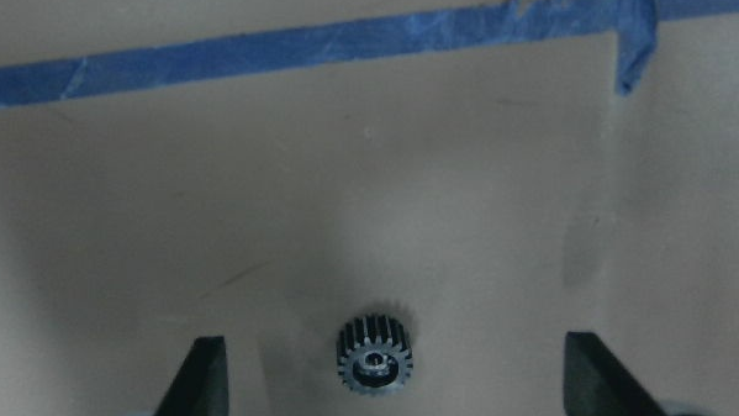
<question>How far do I shift left or right to line up with the bearing gear (inches)?</question>
<answer>0.2 inches to the left</answer>
